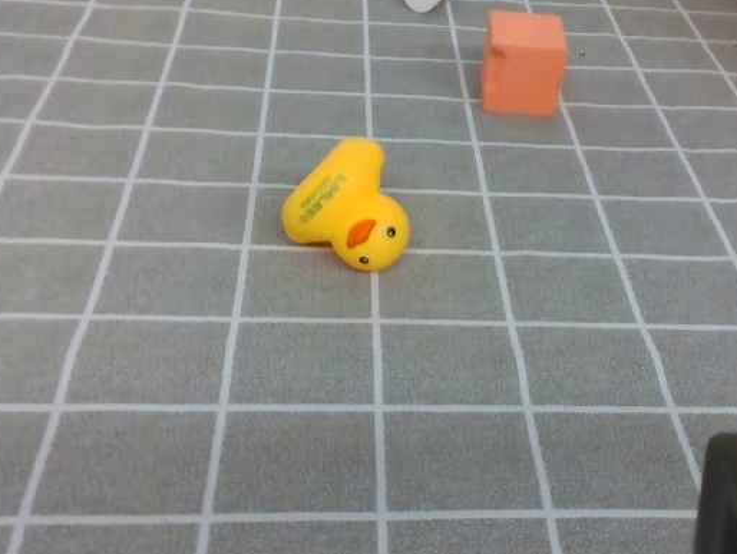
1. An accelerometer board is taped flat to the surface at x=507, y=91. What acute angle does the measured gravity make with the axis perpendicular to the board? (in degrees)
about 89 degrees
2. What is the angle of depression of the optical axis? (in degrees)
about 41 degrees
